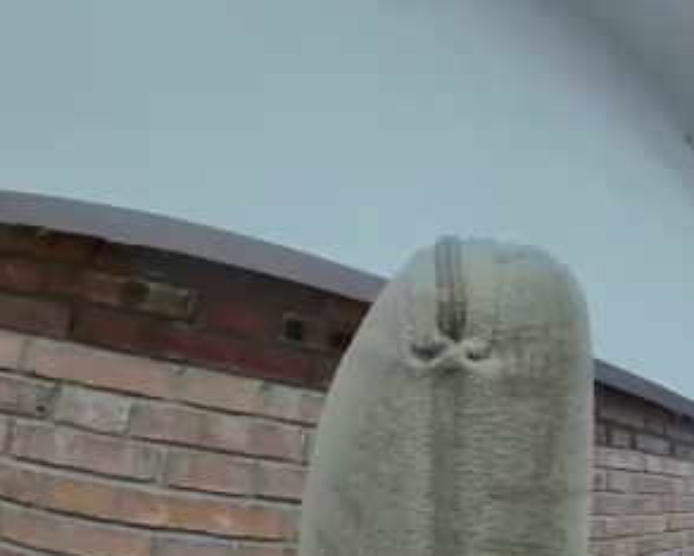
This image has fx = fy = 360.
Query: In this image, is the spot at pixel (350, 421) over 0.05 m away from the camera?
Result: Yes
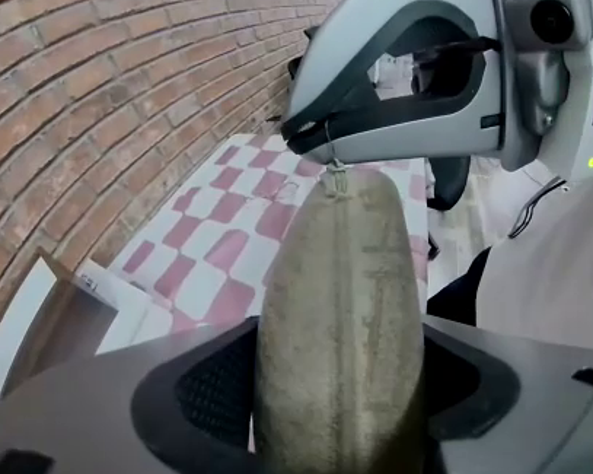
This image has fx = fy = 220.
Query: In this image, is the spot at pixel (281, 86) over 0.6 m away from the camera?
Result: Yes
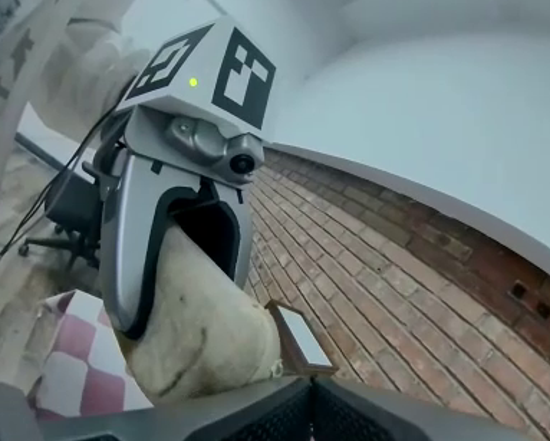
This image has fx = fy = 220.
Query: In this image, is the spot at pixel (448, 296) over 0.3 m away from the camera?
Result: Yes
